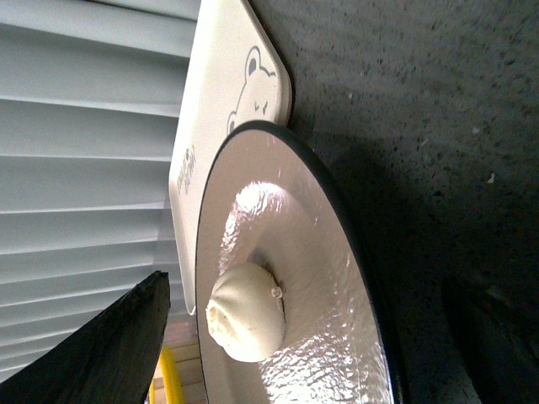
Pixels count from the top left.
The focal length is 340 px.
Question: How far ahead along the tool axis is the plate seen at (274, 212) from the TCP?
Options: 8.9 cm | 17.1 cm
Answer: 8.9 cm

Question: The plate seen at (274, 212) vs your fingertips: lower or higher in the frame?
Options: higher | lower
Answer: higher

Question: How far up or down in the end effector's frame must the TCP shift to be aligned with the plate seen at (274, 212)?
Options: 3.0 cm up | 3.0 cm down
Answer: 3.0 cm down

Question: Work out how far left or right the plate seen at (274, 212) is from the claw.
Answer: 0.6 cm left

